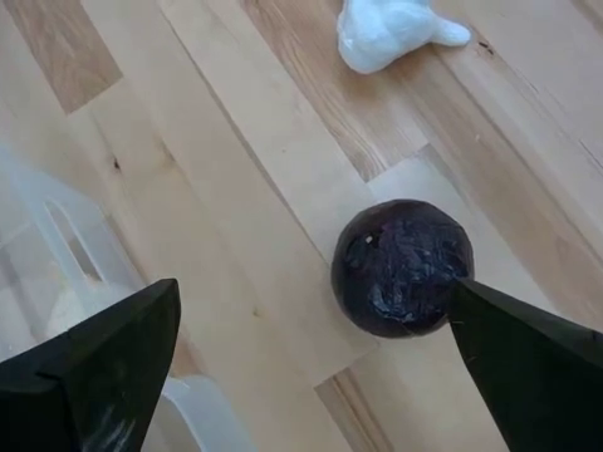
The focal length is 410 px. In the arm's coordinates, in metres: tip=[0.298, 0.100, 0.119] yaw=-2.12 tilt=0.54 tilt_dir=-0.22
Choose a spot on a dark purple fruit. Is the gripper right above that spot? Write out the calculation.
Dark purple fruit: pixel (403, 249)
Spot straight below the gripper: (333, 295)
Gap right in the picture ≈ 0.031 m
Gap up in the picture ≈ 0.020 m
Picture right, in the arm's axes = (cos(yaw), sin(yaw)) = (cos(-2.12), sin(-2.12)) = (-0.522, -0.853)
Picture up, in the arm's axes = (-sin(yaw), cos(yaw)) = (0.853, -0.522)
Move = gap right × picture right + gap up × picture up = 0.031 × (-0.522, -0.853) + 0.020 × (0.853, -0.522) = (0.001, -0.037) m
Target = tip + move = (0.298, 0.100) + (0.001, -0.037) = (0.299, 0.063) m
Distance to move = √(0.001² + (-0.037)²) = 0.037 m
Lined up (within 0.02 m)? 0.037 ≥ 0.02, so no
